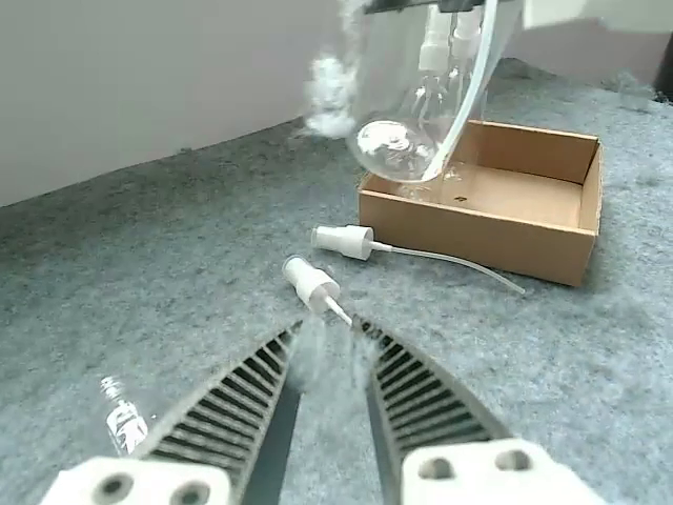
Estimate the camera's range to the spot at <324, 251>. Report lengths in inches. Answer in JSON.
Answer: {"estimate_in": 13.5}
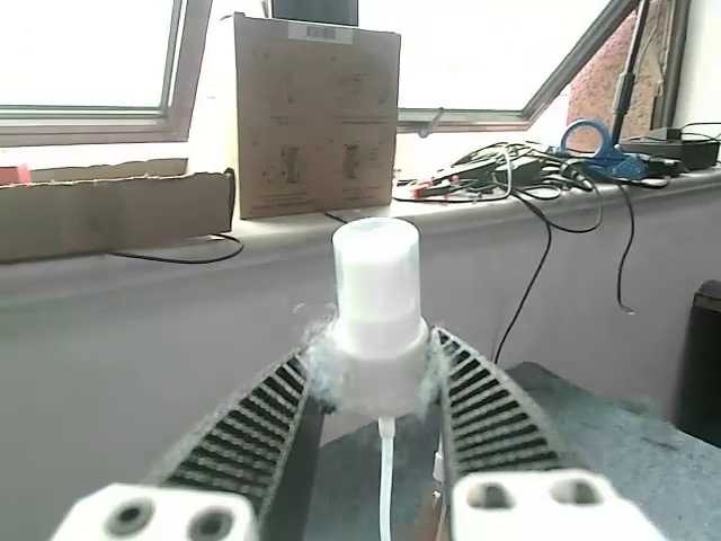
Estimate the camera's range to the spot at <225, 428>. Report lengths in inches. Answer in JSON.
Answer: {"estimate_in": 3.9}
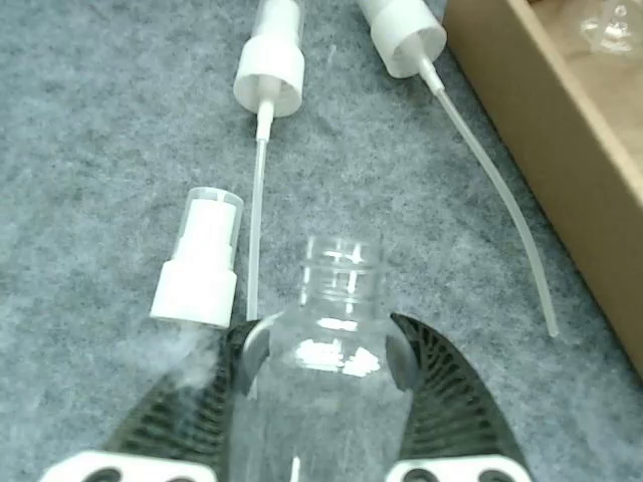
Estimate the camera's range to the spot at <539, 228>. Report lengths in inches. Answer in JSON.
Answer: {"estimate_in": 6.2}
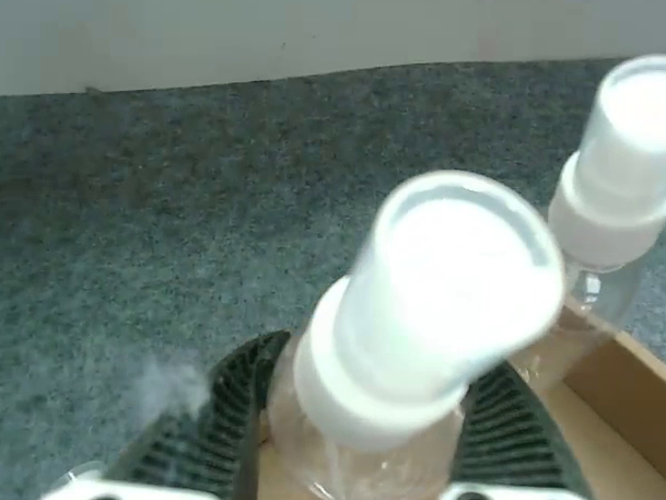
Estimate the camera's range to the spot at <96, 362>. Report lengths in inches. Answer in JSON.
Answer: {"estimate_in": 8.1}
